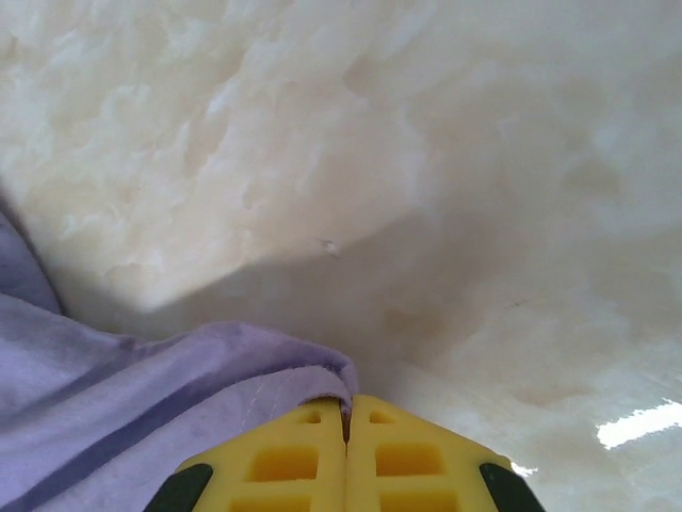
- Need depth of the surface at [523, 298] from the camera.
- That's 12.4 cm.
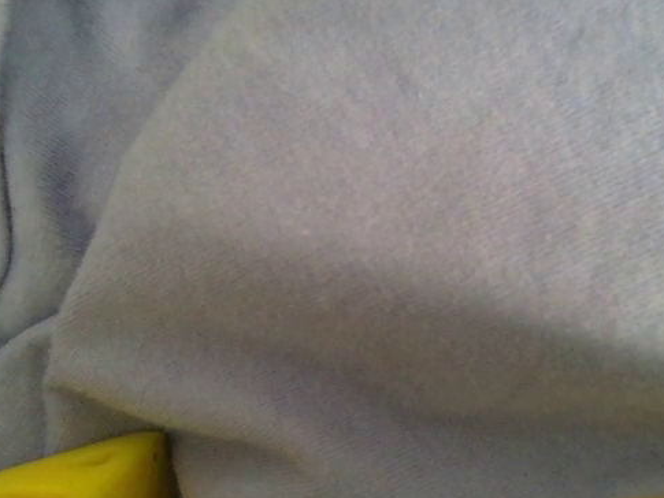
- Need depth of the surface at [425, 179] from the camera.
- That's 6.3 cm.
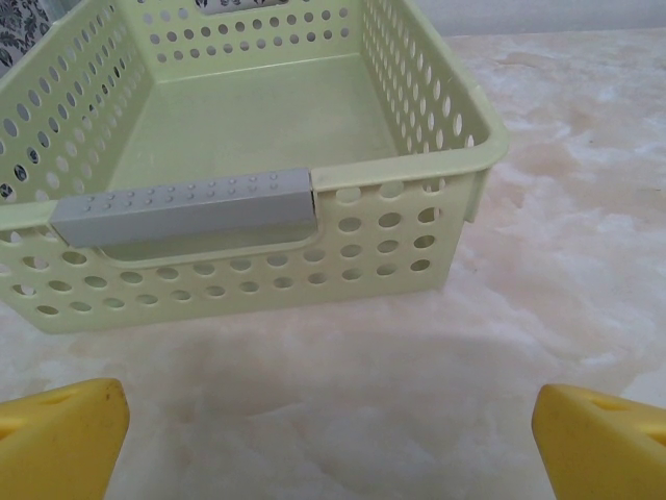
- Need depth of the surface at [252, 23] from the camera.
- That's 33.9 cm.
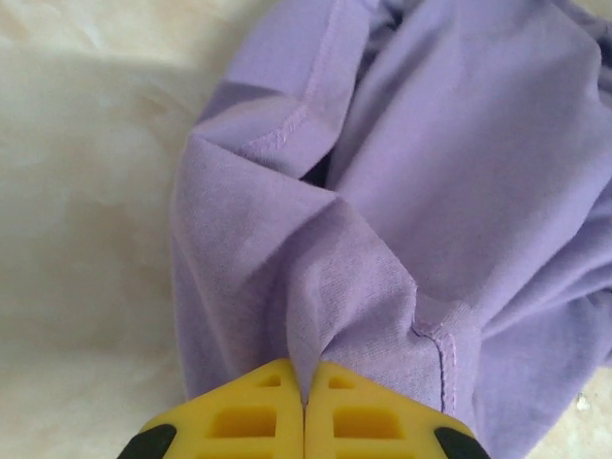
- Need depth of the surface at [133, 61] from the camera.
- That's 17.2 cm.
